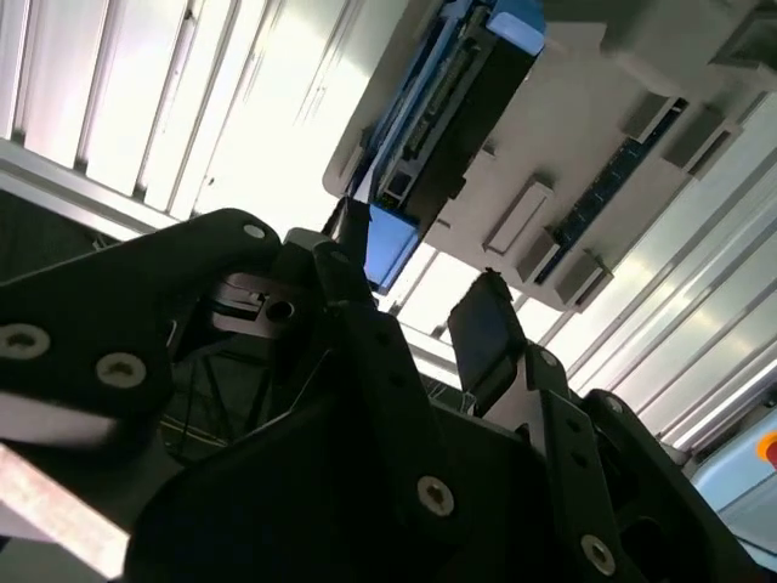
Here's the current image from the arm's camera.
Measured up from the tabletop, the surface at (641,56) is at 14.6 cm.
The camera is 31.6 cm above the tabletop.
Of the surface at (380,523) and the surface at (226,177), the surface at (226,177) is lower.
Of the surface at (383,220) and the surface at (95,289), the surface at (383,220) is lower.
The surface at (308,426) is 26.1 cm above the tabletop.
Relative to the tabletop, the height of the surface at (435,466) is 26.9 cm.
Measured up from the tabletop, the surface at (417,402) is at 25.7 cm.
